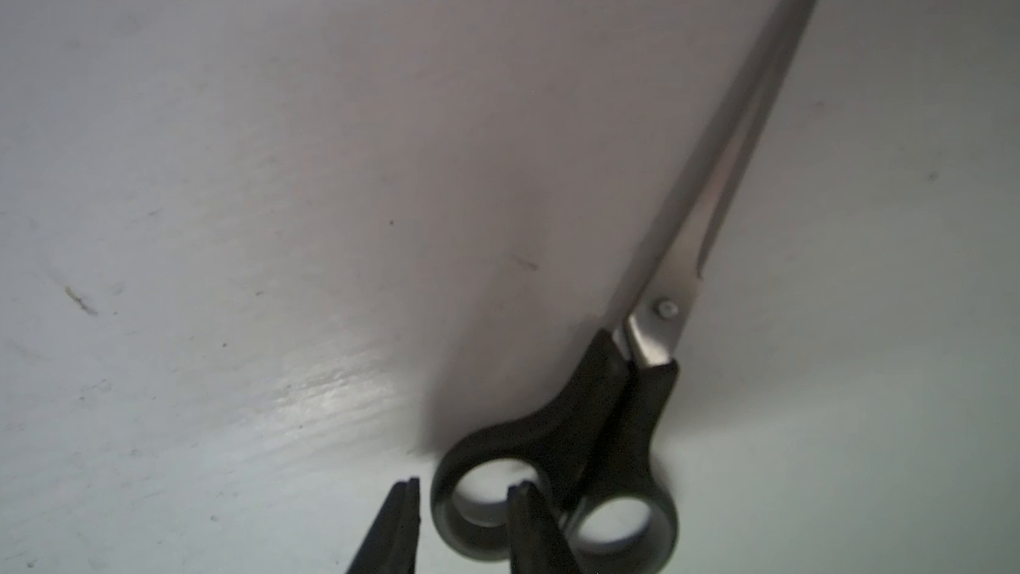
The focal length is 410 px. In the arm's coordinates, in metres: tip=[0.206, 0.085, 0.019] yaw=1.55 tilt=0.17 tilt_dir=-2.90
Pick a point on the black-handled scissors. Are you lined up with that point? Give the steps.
Black-handled scissors: at (584, 440)
Going straight down, the gripper lands at: (459, 477)
Gap right in the picture ~ 0.030 m
Gap up in the picture ~ 0.012 m
Picture right, in the arm's axes = (cos(yaw), sin(yaw)) = (cos(1.55), sin(1.55)) = (0.021, 1.000)
Picture up, in the arm's axes = (-sin(yaw), cos(yaw)) = (-1.000, 0.021)
Move = gap right * picture right + gap up * picture up = 0.030 * (0.021, 1.000) + 0.012 * (-1.000, 0.021) = (-0.011, 0.030) m
Target = tip + move = (0.206, 0.085) + (-0.011, 0.030) = (0.195, 0.115) m
Distance to move = sqrt((-0.011)**2 + 0.030**2) = 0.032 m
Lined up (within 0.02 m)? 0.032 >= 0.02, so no
